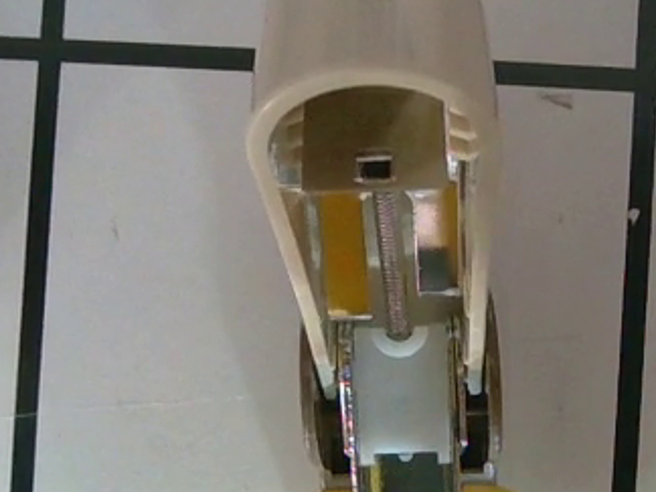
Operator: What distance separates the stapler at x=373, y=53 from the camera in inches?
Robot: 2.5 inches
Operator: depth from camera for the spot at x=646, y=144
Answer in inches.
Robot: 5.0 inches
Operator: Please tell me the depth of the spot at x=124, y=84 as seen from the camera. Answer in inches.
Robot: 5.4 inches
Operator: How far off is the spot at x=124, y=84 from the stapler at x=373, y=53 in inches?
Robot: 3.3 inches
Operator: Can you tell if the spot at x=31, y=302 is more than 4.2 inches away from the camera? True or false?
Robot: true
